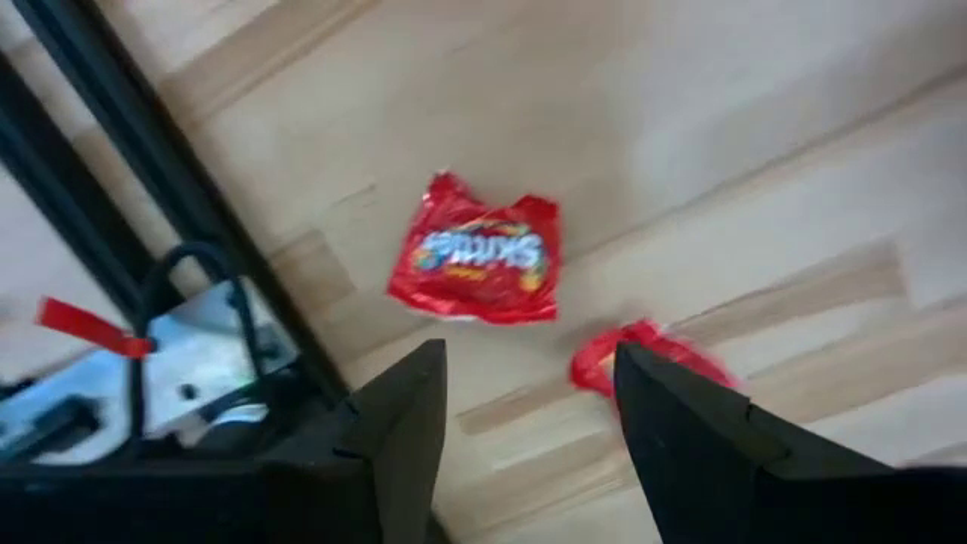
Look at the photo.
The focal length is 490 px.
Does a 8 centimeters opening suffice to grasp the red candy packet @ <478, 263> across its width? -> Yes
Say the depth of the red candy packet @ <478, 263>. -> I'd say 22.2 centimeters.
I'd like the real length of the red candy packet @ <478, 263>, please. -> It comes to about 7.5 centimeters.
